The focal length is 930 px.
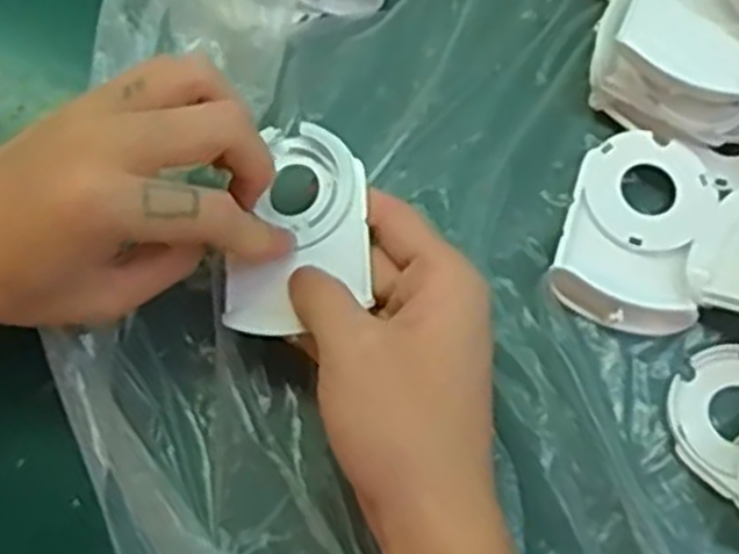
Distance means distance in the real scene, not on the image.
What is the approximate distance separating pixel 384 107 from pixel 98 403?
174 millimetres

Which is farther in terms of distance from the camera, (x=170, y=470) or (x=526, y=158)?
(x=526, y=158)

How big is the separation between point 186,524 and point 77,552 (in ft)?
0.165

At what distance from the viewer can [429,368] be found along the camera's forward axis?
0.301 m

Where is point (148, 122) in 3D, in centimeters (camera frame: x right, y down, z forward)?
(-7.5, -5.2, 30.9)

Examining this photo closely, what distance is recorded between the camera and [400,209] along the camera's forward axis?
35.1cm

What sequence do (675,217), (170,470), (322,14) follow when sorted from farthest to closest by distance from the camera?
(322,14) > (675,217) > (170,470)

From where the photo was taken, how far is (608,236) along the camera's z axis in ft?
1.243

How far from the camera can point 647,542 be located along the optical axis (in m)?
0.334

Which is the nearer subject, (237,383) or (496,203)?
(237,383)

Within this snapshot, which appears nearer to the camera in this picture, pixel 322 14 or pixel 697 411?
pixel 697 411

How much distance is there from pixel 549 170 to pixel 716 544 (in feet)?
0.532

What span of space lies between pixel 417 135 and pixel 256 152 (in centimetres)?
10.0

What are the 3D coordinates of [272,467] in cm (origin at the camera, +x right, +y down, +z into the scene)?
(-3.5, 6.7, 33.6)

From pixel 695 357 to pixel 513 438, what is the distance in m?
0.081

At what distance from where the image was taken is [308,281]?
33.5 cm

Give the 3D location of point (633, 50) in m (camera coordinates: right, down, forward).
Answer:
(0.108, -0.093, 0.373)

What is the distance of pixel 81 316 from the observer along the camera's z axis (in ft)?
1.083

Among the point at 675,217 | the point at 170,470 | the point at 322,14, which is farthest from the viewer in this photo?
the point at 322,14

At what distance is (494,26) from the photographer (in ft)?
1.379

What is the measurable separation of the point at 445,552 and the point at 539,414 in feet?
0.278

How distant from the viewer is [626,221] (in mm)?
381

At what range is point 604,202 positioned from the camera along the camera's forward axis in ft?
1.258
